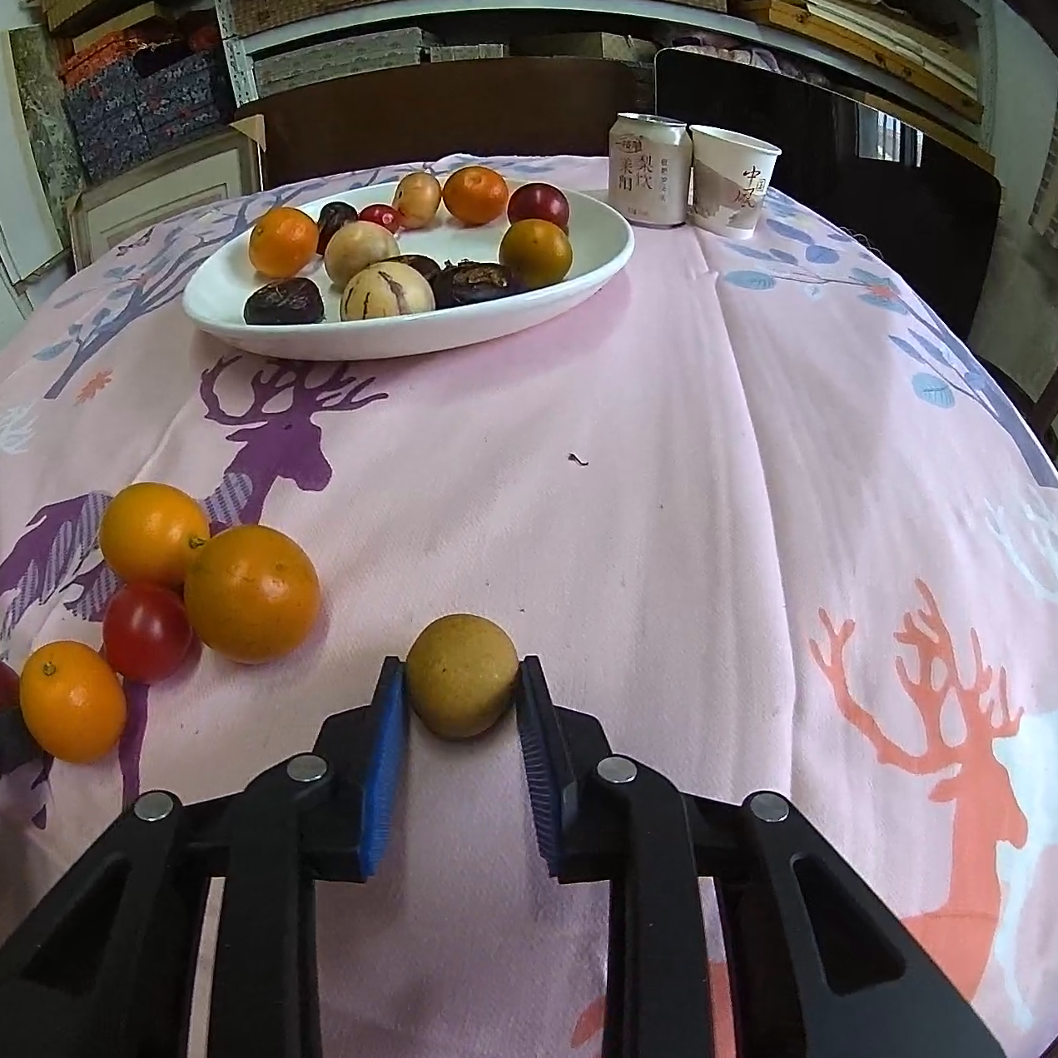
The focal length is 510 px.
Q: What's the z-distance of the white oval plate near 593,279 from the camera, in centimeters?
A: 19.0 centimeters.
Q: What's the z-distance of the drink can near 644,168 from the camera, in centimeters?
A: 28.3 centimeters.
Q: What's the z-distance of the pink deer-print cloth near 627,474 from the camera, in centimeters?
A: 16.8 centimeters.
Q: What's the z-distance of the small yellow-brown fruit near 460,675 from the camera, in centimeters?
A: 11.2 centimeters.
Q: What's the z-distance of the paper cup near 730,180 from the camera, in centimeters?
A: 26.6 centimeters.
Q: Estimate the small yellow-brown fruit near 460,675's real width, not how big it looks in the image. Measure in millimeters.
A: 25 millimeters.
